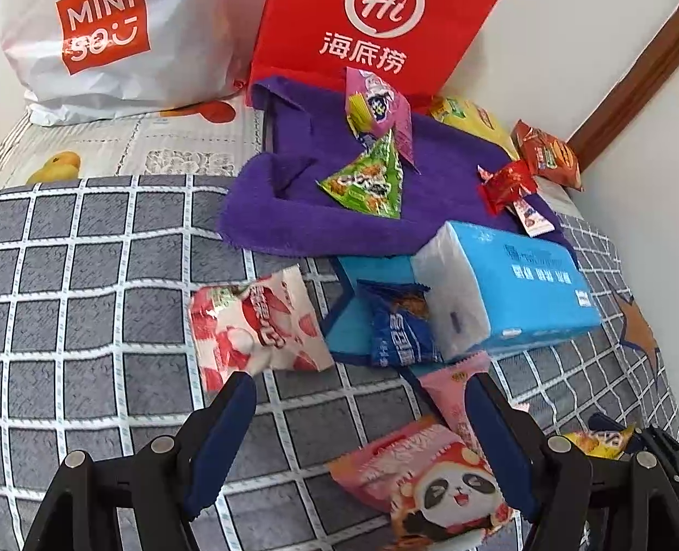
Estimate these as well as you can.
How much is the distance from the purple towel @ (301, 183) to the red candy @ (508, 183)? 23.0 cm
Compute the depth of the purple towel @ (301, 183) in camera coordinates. 26.6 cm
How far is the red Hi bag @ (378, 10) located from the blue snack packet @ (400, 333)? 31.5 cm
